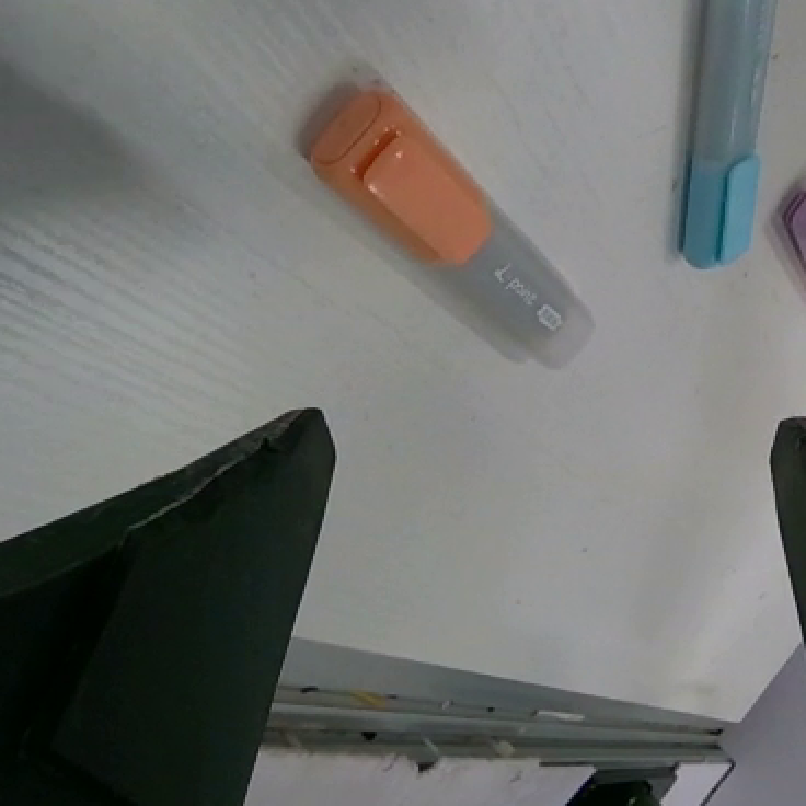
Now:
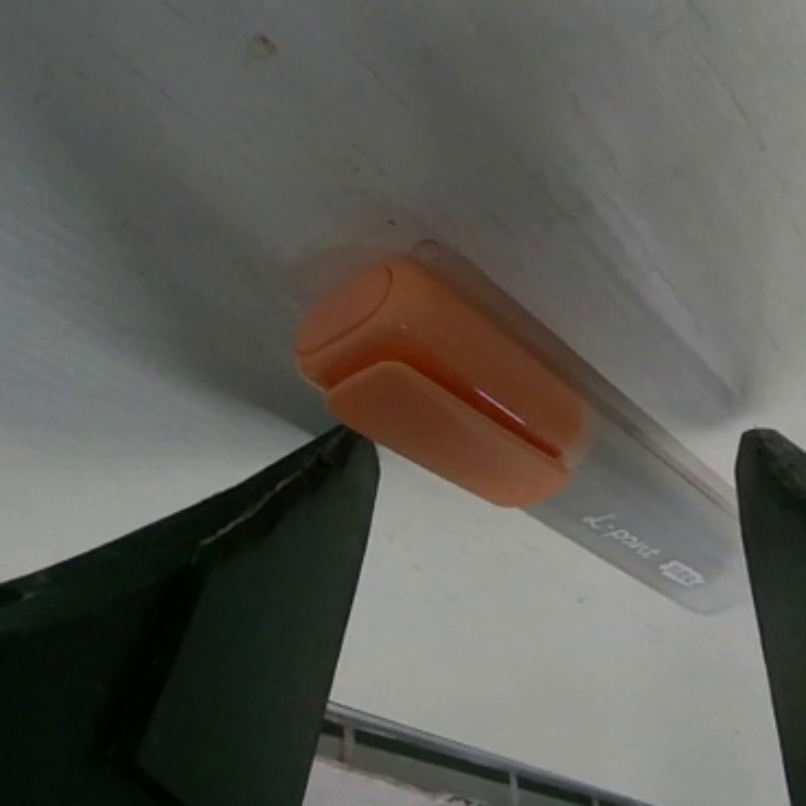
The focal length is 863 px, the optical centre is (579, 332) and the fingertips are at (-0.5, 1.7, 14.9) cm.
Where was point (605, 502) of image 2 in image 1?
[504, 257]
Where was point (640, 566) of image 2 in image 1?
[521, 315]
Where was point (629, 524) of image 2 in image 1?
[519, 274]
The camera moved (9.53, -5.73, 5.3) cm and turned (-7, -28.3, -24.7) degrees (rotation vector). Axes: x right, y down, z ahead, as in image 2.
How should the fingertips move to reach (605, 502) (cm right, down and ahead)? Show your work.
In image 1: (504, 257)
Lens distortion: small
Corrected for the turn = (504, 257) rotated by (7, 28.3, 24.7) degrees = (1010, 210)
Parallax in x = 1010 − 605 = 405 px
Pixels from centre = 1010 − 579 = 431 px
Depth = (focal length × move right − pixels from centre × move ahead) / parallax = (863 × 9.53 − 431 × 5.3) / 405 = (8224.39 − 2284.3) / 405 = 5940.09 / 405 = 14.7 cm
Right of the camera = (x − centre x) × depth / focal length = (605 − 579) × 14.7 / 863 = 0.4 cm
Down from the camera = (y − centre y) × depth / focal length = (502 − 332) × 14.7 / 863 = 2.9 cm
From the fingertips = (right, down, depth) − fingertips = (0.4, 2.9, 14.7) − (-0.5, 1.7, 14.9) = (0.9, 1.2, -0.2) cm
Between the fingers? yes
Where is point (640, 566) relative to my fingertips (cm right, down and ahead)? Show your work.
In image 1: (521, 315)
Lens distortion: small
Corrected for the turn = (521, 315) rotated by (7, 28.3, 24.7) degrees = (998, 277)
Parallax in x = 998 − 640 = 358 px
Pixels from centre = 998 − 579 = 419 px
Depth = (focal length × move right − pixels from centre × move ahead) / parallax = (863 × 9.53 − 419 × 5.3) / 358 = (8224.39 − 2220.7) / 358 = 6003.69 / 358 = 16.8 cm
Right of the camera = (x − centre x) × depth / focal length = (640 − 579) × 16.8 / 863 = 1.2 cm
Down from the camera = (y − centre y) × depth / focal length = (566 − 332) × 16.8 / 863 = 4.6 cm
From the fingertips = (right, down, depth) − fingertips = (1.2, 4.6, 16.8) − (-0.5, 1.7, 14.9) = (1.7, 2.9, 1.9) cm
Between the fingers? no
